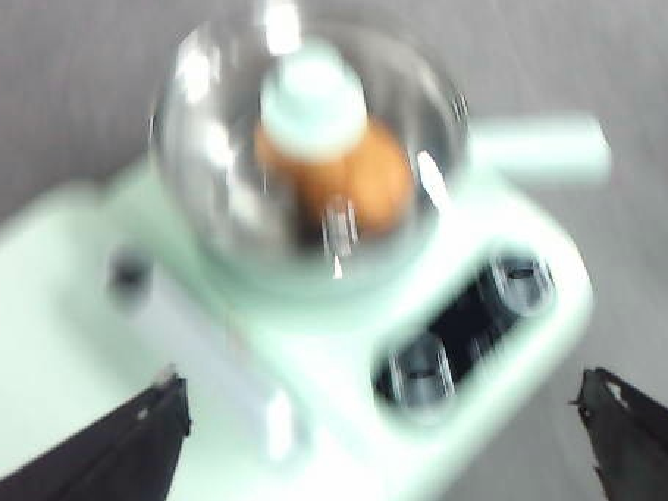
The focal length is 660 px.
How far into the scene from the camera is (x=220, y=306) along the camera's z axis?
1.260 feet

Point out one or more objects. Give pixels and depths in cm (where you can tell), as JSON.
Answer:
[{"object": "round glass lid", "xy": [310, 137]}, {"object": "orange-brown potato", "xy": [363, 181], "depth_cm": 32.0}]

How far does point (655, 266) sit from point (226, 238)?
0.312 meters

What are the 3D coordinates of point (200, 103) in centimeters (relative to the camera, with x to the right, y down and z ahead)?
(-6.8, -7.5, 34.6)

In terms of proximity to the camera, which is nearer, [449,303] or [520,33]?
[449,303]

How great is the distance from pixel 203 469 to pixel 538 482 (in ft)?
0.674

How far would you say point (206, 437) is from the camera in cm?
33.3

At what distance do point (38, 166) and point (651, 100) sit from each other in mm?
463

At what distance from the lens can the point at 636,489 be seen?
3.85 inches

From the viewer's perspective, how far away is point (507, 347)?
14.81 inches

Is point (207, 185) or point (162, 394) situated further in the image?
point (207, 185)

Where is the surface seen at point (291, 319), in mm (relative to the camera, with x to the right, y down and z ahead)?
(-24, 39, 383)

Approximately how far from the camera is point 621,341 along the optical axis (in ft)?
1.433

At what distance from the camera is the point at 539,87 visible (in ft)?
1.693

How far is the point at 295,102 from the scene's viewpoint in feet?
0.971

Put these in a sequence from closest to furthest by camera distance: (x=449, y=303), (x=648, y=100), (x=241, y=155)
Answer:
(x=241, y=155) < (x=449, y=303) < (x=648, y=100)

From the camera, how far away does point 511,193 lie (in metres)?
0.419

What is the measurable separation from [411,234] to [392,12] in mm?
301
